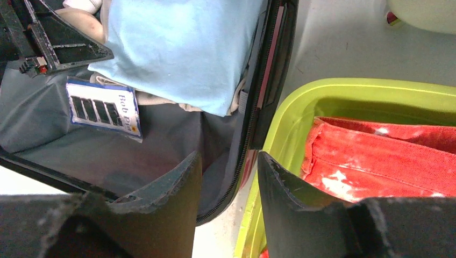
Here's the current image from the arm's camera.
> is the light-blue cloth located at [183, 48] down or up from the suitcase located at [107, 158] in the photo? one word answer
Up.
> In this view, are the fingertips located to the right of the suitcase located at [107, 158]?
Yes.
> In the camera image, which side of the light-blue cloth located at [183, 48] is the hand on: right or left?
Right.
